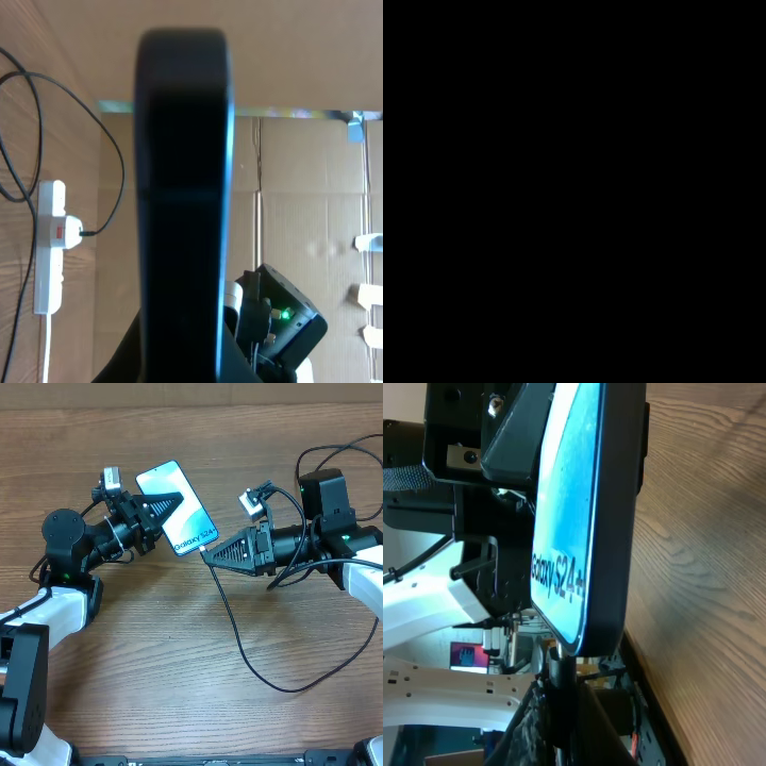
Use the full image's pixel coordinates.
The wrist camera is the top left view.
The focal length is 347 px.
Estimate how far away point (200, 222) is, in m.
0.053
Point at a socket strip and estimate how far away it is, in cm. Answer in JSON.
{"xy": [51, 247], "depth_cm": 52.1}
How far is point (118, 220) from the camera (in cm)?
95.5
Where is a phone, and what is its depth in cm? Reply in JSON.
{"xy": [184, 182], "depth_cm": 5.0}
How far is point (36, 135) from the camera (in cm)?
52.6
